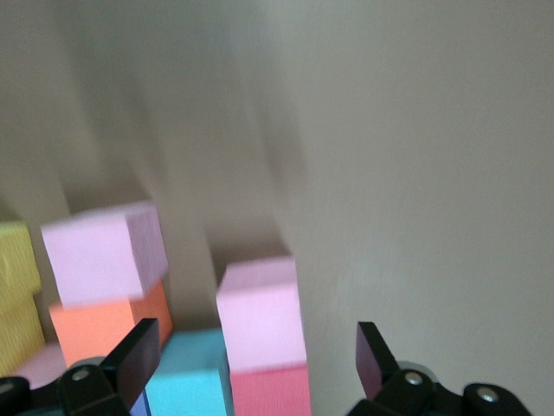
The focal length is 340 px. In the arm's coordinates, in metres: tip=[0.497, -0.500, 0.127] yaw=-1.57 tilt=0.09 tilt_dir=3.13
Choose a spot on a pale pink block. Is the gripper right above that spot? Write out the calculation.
Pale pink block: at (45, 367)
Where the gripper would land: (264, 285)
Error right in the picture ≈ -0.188 m
Error up in the picture ≈ -0.084 m
Picture right, in the arm's axes = (cos(yaw), sin(yaw)) = (cos(-1.57), sin(-1.57)) = (0.001, -1.000)
Picture up, in the arm's axes = (-sin(yaw), cos(yaw)) = (1.000, 0.001)
Move = error right × picture right + error up × picture up = -0.188 × (0.001, -1.000) + (-0.084) × (1.000, 0.001) = (-0.084, 0.188) m
Goal = tip + move = (0.497, -0.500) + (-0.084, 0.188) = (0.413, -0.312) m
Distance to move = √((-0.084)² + 0.188²) = 0.206 m
Lined up (within 0.02 m)? 0.206 ≥ 0.02, so no
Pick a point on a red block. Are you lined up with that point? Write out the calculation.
Red block: at (275, 392)
Where the gripper would land: (264, 285)
Error right in the picture ≈ 0.006 m
Error up in the picture ≈ -0.078 m
Picture right, in the arm's axes = (cos(yaw), sin(yaw)) = (cos(-1.57), sin(-1.57)) = (0.001, -1.000)
Picture up, in the arm's axes = (-sin(yaw), cos(yaw)) = (1.000, 0.001)
Move = error right × picture right + error up × picture up = 0.006 × (0.001, -1.000) + (-0.078) × (1.000, 0.001) = (-0.078, -0.006) m
Goal = tip + move = (0.497, -0.500) + (-0.078, -0.006) = (0.419, -0.506) m
Distance to move = √((-0.078)² + (-0.006)²) = 0.078 m
Lined up (within 0.02 m)? 0.078 ≥ 0.02, so no
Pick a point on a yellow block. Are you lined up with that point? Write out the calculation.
Yellow block: at (20, 279)
Where the gripper would land: (264, 285)
Error right in the picture ≈ -0.209 m
Error up in the picture ≈ -0.011 m
Picture right, in the arm's axes = (cos(yaw), sin(yaw)) = (cos(-1.57), sin(-1.57)) = (0.001, -1.000)
Picture up, in the arm's axes = (-sin(yaw), cos(yaw)) = (1.000, 0.001)
Move = error right × picture right + error up × picture up = -0.209 × (0.001, -1.000) + (-0.011) × (1.000, 0.001) = (-0.011, 0.209) m
Goal = tip + move = (0.497, -0.500) + (-0.011, 0.209) = (0.486, -0.291) m
Distance to move = √((-0.011)² + 0.209²) = 0.209 m
Lined up (within 0.02 m)? 0.209 ≥ 0.02, so no
